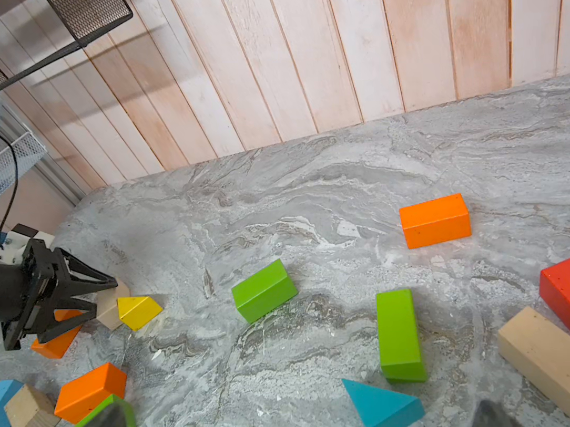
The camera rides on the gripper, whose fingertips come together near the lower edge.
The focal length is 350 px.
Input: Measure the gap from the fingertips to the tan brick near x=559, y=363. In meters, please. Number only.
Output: 0.200
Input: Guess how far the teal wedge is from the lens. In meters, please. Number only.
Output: 0.239
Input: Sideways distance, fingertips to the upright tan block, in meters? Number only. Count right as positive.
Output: -0.244
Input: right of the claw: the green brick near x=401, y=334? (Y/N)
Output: Y
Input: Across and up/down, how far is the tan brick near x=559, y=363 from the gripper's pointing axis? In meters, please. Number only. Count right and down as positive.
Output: (0.156, 0.080)
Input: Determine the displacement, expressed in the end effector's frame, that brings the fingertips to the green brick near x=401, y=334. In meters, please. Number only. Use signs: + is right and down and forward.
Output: (0.074, 0.104, 0.143)
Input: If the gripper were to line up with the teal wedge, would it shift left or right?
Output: right
